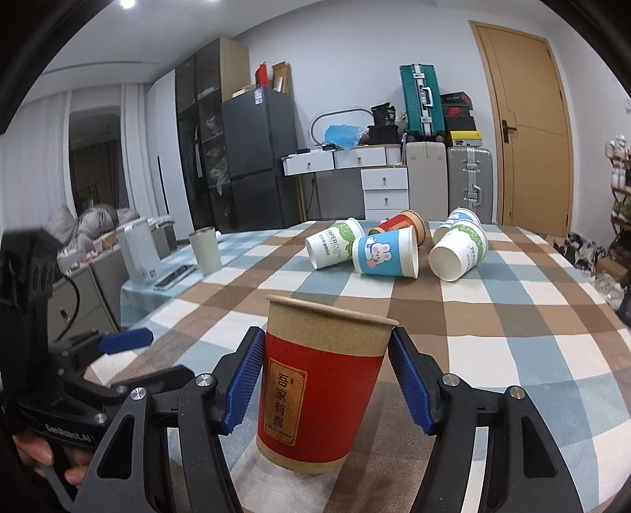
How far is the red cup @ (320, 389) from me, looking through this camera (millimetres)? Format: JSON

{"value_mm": 90}

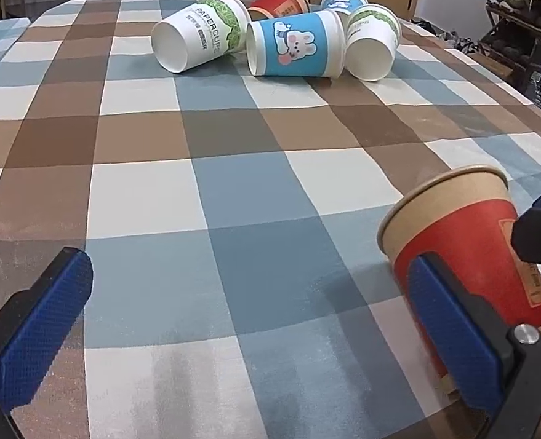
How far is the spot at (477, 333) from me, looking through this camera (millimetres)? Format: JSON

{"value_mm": 79}

